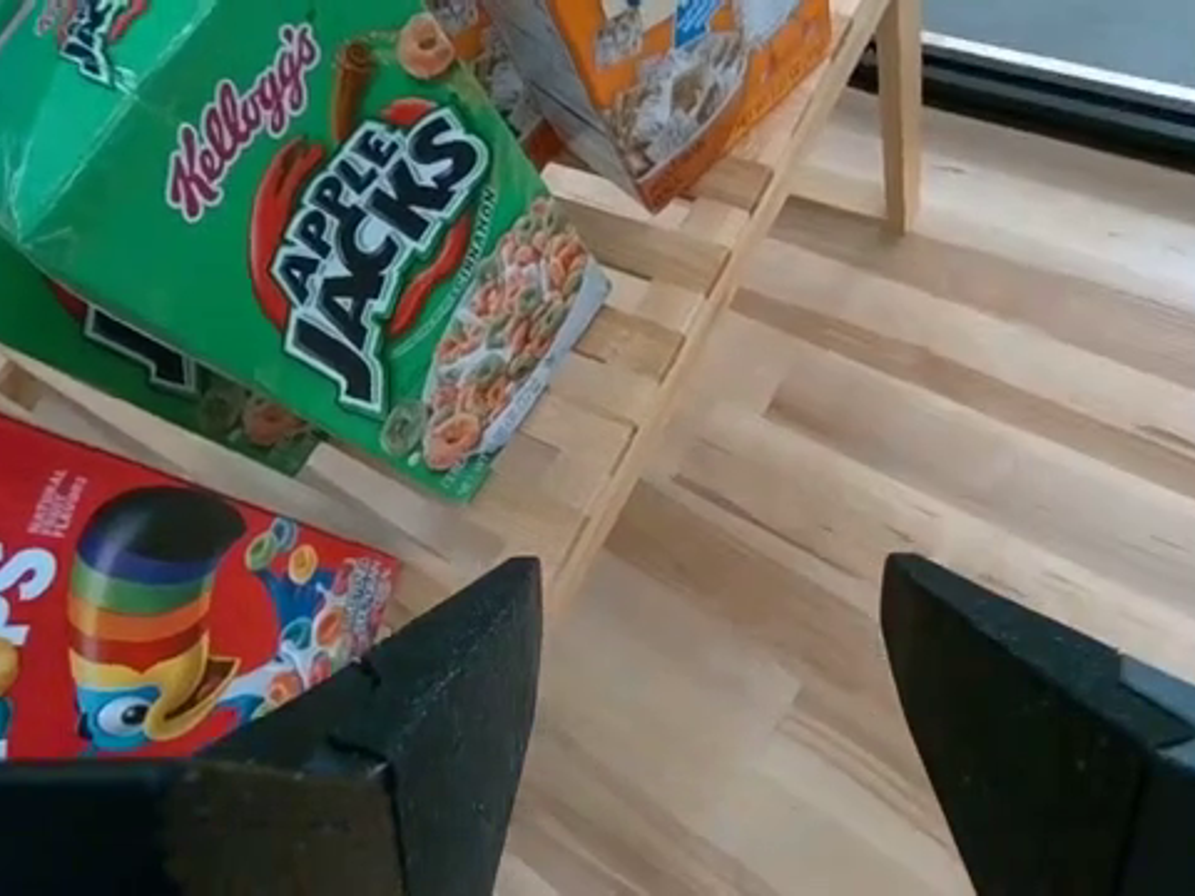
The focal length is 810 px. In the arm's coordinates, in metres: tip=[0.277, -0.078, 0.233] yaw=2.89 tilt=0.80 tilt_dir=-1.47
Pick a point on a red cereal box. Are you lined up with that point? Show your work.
Red cereal box: at (85, 611)
Spot straight below the gripper: (875, 707)
Gap right in the image ≈ -0.108 m
Gap up in the image ≈ 0.001 m
Image right, in the arm's axes = (cos(yaw), sin(yaw)) = (cos(2.89), sin(2.89)) = (-0.969, 0.249)
Image up, in the arm's axes = (-sin(yaw), cos(yaw)) = (-0.249, -0.969)
Move = gap right × image right + gap up × image up = -0.108 × (-0.969, 0.249) + 0.001 × (-0.249, -0.969) = (0.104, -0.028) m
New position = tip + move = (0.277, -0.078) + (0.104, -0.028) = (0.381, -0.106) m
Length of the move = √(0.104² + (-0.028)²) = 0.108 m
Lined up (within 0.02 m)? 0.108 ≥ 0.02, so no
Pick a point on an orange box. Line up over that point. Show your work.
Orange box: at (656, 73)
Spot straight below the gripper: (875, 707)
Gap right in the image ≈ -0.020 m
Gap up in the image ≈ 0.129 m
Image right, in the arm's axes = (cos(yaw), sin(yaw)) = (cos(2.89), sin(2.89)) = (-0.969, 0.249)
Image up, in the arm's axes = (-sin(yaw), cos(yaw)) = (-0.249, -0.969)
Move = gap right × image right + gap up × image up = -0.020 × (-0.969, 0.249) + 0.129 × (-0.249, -0.969) = (-0.013, -0.130) m
New position = tip + move = (0.277, -0.078) + (-0.013, -0.130) = (0.264, -0.208) m
Length of the move = √((-0.013)² + (-0.130)²) = 0.131 m
Lined up before the move (within 0.02 m)? 0.131 ≥ 0.02, so no
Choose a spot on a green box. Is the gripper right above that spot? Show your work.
Green box: at (240, 160)
Spot straight below the gripper: (875, 707)
Gap right in the image ≈ -0.069 m
Gap up in the image ≈ 0.067 m
Image right, in the arm's axes = (cos(yaw), sin(yaw)) = (cos(2.89), sin(2.89)) = (-0.969, 0.249)
Image up, in the arm's axes = (-sin(yaw), cos(yaw)) = (-0.249, -0.969)
Move = gap right × image right + gap up × image up = -0.069 × (-0.969, 0.249) + 0.067 × (-0.249, -0.969) = (0.050, -0.082) m
New position = tip + move = (0.277, -0.078) + (0.050, -0.082) = (0.327, -0.160) m
Length of the move = √(0.050² + (-0.082)²) = 0.096 m
Lined up (within 0.02 m)? 0.096 ≥ 0.02, so no
